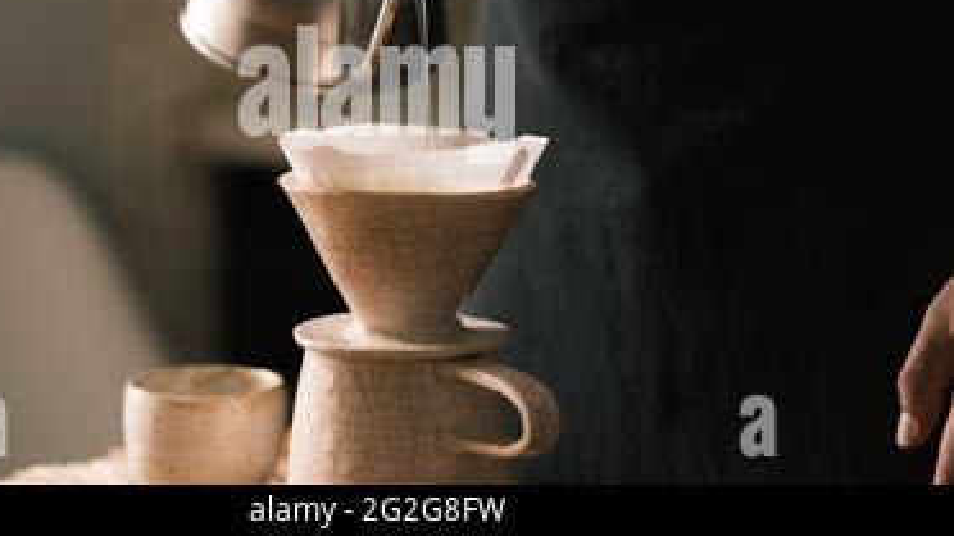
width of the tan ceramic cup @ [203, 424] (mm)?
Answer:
76 millimeters.
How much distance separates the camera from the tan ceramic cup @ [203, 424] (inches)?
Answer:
49.3 inches.
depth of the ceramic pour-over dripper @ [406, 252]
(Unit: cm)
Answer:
114.6 centimeters.
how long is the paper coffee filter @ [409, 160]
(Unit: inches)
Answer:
4.4 inches.
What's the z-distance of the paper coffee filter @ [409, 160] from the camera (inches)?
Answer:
45.4 inches.
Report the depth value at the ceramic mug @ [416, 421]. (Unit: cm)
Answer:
114.9 centimeters.
